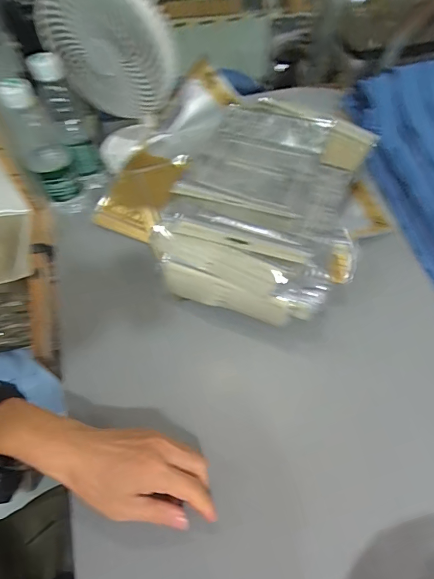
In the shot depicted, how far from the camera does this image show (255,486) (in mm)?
387

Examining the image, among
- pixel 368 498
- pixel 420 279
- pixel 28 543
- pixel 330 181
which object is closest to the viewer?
pixel 368 498

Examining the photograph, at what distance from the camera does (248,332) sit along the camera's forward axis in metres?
0.471

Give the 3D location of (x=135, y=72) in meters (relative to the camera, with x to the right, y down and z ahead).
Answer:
(-0.099, -0.269, 0.502)

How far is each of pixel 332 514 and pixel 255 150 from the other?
0.523 metres

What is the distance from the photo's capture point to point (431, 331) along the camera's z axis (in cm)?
45.0

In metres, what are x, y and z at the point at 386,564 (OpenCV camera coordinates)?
(0.168, 0.273, 0.311)

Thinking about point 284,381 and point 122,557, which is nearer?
point 122,557

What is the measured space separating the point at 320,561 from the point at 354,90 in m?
0.792

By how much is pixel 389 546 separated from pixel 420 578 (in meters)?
0.036

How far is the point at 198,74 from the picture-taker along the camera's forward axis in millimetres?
676

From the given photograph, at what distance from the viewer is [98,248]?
57.2 centimetres

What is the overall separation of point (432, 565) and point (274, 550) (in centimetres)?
15.6

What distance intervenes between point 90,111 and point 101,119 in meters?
0.068

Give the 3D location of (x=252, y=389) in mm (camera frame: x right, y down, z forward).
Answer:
(48, 135, 456)

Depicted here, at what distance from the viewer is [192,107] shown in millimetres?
662

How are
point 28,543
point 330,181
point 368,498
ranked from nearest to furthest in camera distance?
point 368,498
point 28,543
point 330,181

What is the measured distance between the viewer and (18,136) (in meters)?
0.554

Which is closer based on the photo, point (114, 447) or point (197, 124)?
point (114, 447)

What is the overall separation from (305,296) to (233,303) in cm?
8.7

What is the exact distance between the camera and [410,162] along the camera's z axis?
59.9 centimetres

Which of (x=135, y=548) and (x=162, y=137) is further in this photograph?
(x=162, y=137)

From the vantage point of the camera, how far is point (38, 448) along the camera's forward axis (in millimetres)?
310
